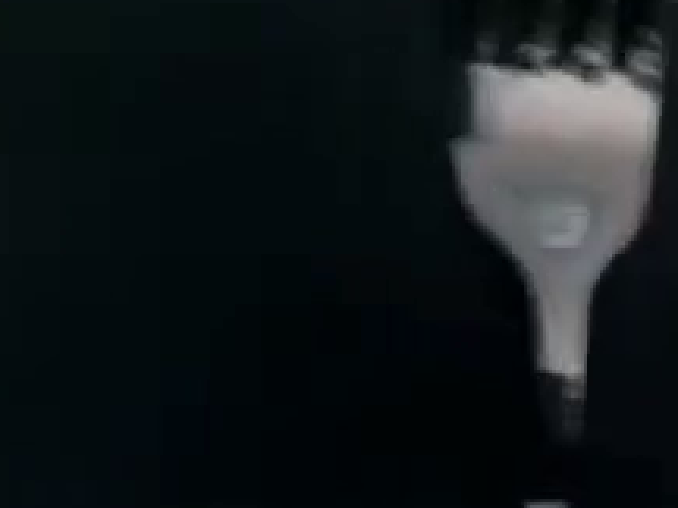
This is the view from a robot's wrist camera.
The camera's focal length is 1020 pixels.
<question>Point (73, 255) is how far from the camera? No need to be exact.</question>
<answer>around 111mm</answer>
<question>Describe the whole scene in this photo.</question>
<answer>The photo is very dark and blurry, with most of the frame almost black. On the right is a pale, shiny shape that looks like a fork, with its tines toward the top and a narrow neck leading down to a partly dark handle.</answer>
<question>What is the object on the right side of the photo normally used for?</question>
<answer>It looks like something used for picking up food and bringing it to the mouth.</answer>
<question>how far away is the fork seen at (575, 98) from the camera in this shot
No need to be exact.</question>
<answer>around 107mm</answer>
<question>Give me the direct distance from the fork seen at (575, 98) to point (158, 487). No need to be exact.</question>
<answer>around 63mm</answer>
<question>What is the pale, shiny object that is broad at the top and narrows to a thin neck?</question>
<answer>It looks like a fork</answer>
